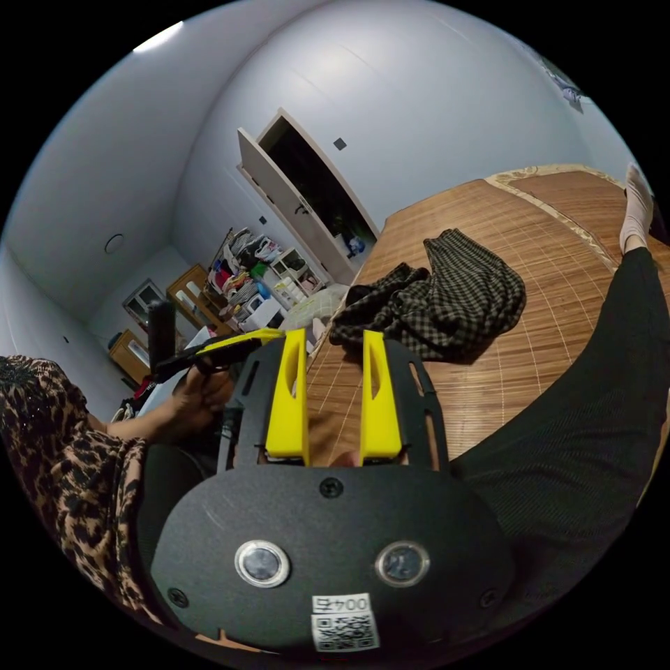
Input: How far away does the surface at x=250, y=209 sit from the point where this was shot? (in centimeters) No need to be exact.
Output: It's roughly 242 cm from the lens.
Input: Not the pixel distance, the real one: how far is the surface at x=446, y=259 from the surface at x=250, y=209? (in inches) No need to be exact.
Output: roughly 120 in
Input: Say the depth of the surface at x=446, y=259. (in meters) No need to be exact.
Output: It's about 0.50 m away.
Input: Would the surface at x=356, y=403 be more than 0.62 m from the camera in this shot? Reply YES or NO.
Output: NO
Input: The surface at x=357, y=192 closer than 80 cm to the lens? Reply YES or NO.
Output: NO
